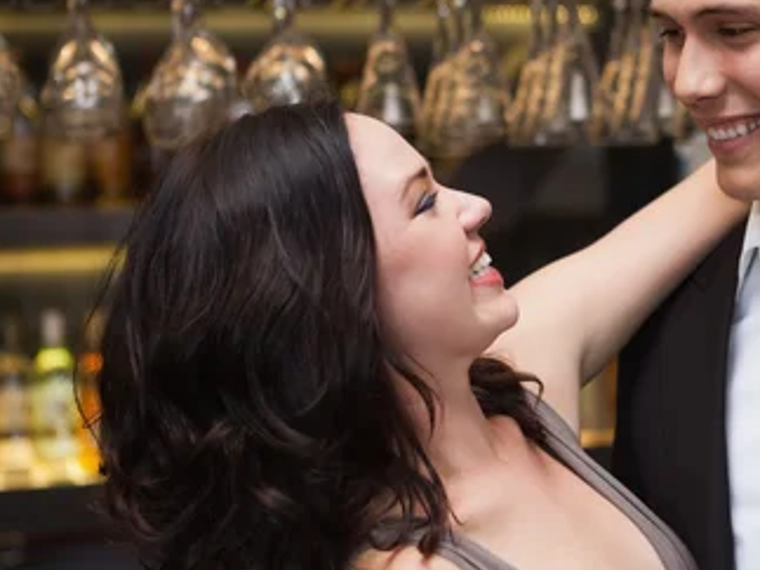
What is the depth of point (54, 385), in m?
3.716
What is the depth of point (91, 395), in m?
3.742
